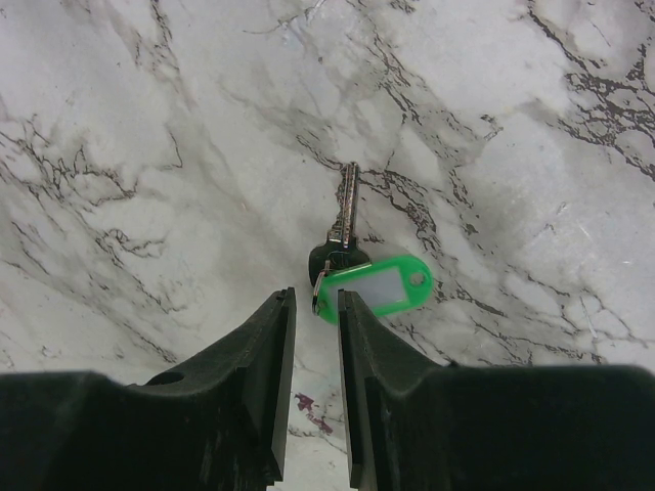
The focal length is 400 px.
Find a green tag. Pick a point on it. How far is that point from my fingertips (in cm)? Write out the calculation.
Where the fingertips would meet: at (314, 301), depth ~ 14.9 cm
Green tag: at (394, 285), depth ~ 15.1 cm
Ahead = object depth - fingertip depth = 15.1 - 14.9 = 0.2 cm
Right of the fingertips ~ 3.0 cm
Down from the fingertips ~ -0.5 cm
Distance = sqrt(ahead**2 + right**2 + down**2) = sqrt(0.2**2 + 3.0**2 + (-0.5)**2) = 3.0 cm
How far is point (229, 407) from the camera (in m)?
0.067
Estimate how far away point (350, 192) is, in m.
0.153
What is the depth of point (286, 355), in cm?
13.7
